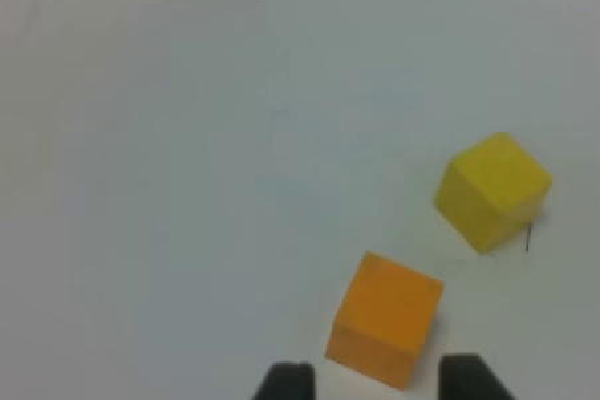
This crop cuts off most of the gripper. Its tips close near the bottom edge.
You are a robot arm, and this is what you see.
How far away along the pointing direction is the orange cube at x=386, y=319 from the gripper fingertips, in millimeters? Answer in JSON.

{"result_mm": 211}

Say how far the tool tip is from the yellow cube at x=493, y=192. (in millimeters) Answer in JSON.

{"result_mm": 300}

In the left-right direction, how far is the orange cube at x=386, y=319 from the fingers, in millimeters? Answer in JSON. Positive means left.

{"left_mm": -24}

